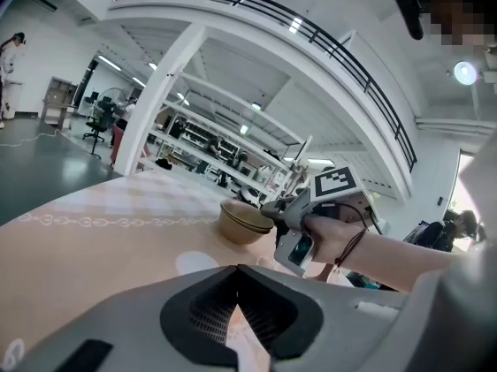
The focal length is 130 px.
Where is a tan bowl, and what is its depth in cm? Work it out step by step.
Pixel: (232, 230)
Edges: (218, 222), (257, 239)
Span in the image = √((257 - 218)² + (239 - 222)²) = 43 px
Real span ≈ 7.9 cm
Distance from the camera = focal length · real span / span in the image = 130 · 7.9 / 43 = 23.9 cm
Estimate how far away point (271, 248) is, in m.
0.305
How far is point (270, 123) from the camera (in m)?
1.642
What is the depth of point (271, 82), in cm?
208.0
